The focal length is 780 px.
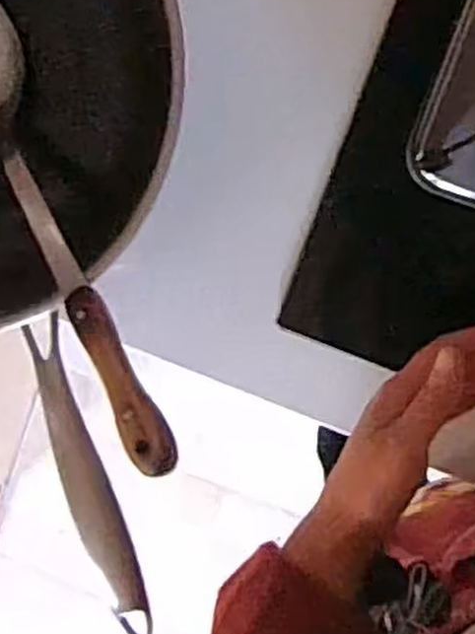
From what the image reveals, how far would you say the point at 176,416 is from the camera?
1.651 m

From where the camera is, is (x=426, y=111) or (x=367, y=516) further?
(x=426, y=111)

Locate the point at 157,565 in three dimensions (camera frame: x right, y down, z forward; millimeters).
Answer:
(-166, 516, 1656)

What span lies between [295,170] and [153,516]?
3.349 feet

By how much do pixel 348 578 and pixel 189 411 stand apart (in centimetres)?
125.5

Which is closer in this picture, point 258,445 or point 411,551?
point 411,551

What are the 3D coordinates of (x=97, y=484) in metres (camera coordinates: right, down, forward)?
(-0.087, 0.104, 0.494)

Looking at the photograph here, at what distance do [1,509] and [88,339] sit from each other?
1.179 metres

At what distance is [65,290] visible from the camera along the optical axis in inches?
19.64

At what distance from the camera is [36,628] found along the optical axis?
1.623m

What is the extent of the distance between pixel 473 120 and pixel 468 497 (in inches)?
11.26

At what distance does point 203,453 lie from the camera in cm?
168.5

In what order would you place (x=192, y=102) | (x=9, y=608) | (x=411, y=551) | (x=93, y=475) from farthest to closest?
(x=9, y=608) → (x=192, y=102) → (x=411, y=551) → (x=93, y=475)

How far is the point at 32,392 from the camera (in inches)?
60.14

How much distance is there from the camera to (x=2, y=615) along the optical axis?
5.249 feet

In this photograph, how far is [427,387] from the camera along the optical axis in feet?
1.379

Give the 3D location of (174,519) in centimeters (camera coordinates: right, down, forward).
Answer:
(-13.1, 42.5, 167.3)

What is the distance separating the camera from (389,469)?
1.384ft

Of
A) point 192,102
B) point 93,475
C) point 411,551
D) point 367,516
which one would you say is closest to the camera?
point 367,516

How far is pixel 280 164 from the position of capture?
0.862 m

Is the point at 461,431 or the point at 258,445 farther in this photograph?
the point at 258,445

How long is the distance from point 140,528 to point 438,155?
4.151 feet

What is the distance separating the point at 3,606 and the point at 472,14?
1.451 meters
